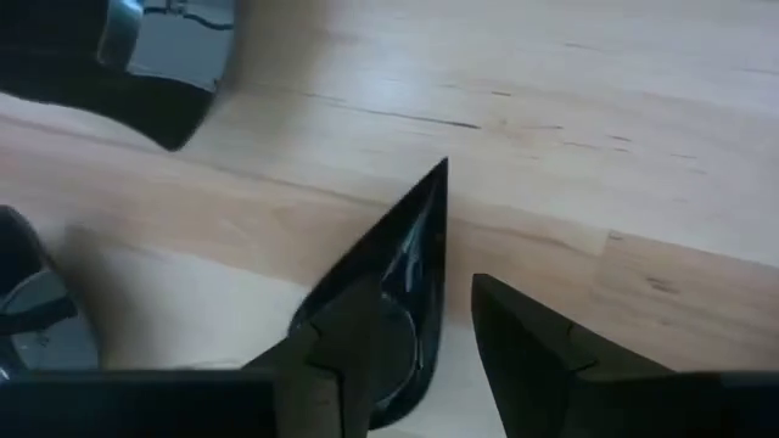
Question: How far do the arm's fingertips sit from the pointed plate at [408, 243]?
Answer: Around 1.6 cm.

